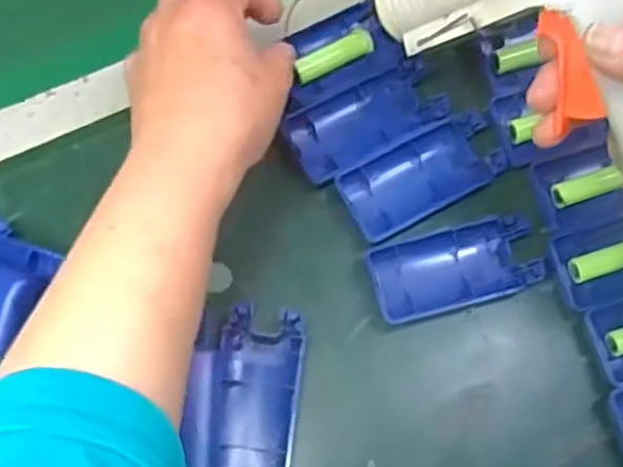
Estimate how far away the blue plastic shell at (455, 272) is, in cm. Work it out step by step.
Endpoints: (378, 307), (545, 261)
Real span: about 9.8 cm
Span in pixels = sqrt((545 - 378)^2 + (307 - 261)^2) = 173 px
Focal length: about 740 px
Distance = focal length * real span / span in pixels = 740 * 9.8 / 173 = 41.9 cm
